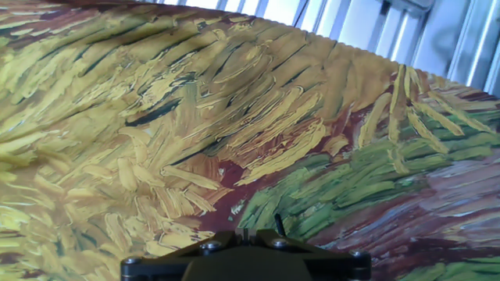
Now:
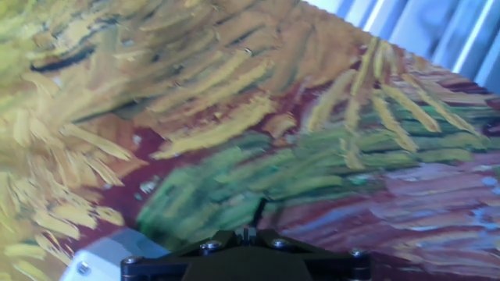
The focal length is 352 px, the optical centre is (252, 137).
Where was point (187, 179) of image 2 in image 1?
[266, 198]
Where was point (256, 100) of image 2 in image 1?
[313, 127]
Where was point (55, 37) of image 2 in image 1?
[141, 95]
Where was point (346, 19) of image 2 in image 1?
[376, 53]
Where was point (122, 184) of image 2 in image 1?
[214, 210]
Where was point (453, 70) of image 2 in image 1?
[466, 84]
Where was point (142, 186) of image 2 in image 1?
[232, 210]
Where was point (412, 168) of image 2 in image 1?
[447, 167]
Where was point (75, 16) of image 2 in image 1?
[156, 76]
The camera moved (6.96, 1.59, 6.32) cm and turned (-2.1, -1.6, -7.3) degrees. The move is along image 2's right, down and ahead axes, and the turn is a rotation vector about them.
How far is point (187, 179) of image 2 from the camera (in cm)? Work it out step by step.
Same point in image 1: (266, 198)
Lens distortion: small
Without the rotation = (266, 198) rotated by (2.1, 1.6, 7.3) degrees = (269, 187)
Shift in x = 269 − 187 = 82 px
Pixels from centre = 269 − 252 = 17 px
Depth = (focal length × move right − pixels from centre × move ahead) ÷ shift = (352 × 6.96 − 17 × 6.32) ÷ 82 = (2449.92 − 107.44) ÷ 82 = 2342.48 ÷ 82 = 28.6 cm
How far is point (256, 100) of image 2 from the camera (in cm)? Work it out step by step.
Same point in image 1: (313, 127)
Lens distortion: small
Without the rotation = (313, 127) rotated by (2.1, 1.6, 7.3) degrees = (325, 123)
Shift in x = 325 − 256 = 69 px
Pixels from centre = 325 − 252 = 73 px
Depth = (focal length × move right − pixels from centre × move ahead) ÷ shift = (352 × 6.96 − 73 × 6.32) ÷ 69 = (2449.92 − 461.36) ÷ 69 = 1988.56 ÷ 69 = 28.8 cm
